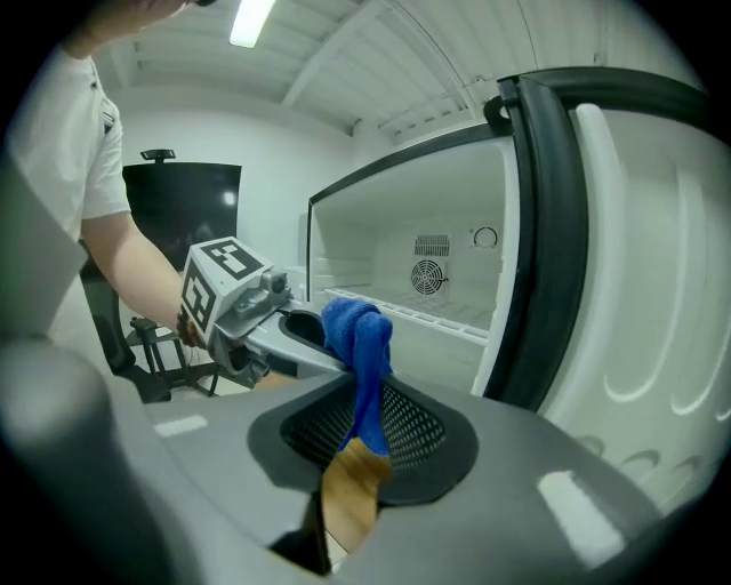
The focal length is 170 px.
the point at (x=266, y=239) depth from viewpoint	144.3 centimetres
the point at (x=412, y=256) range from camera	42.9 centimetres
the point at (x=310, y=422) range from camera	6.2 centimetres
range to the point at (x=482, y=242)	30.0 centimetres
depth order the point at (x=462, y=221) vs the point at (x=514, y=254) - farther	the point at (x=462, y=221)
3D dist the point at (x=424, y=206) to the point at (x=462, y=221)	9.0 centimetres
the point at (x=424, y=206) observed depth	31.3 centimetres
